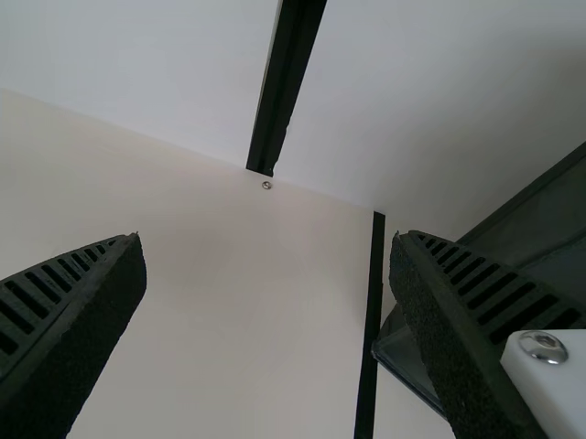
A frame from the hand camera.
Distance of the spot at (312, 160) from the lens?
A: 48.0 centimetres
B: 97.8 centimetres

A

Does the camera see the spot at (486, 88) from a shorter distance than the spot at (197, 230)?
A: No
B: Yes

B

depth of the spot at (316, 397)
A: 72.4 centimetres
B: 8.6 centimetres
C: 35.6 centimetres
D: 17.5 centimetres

C

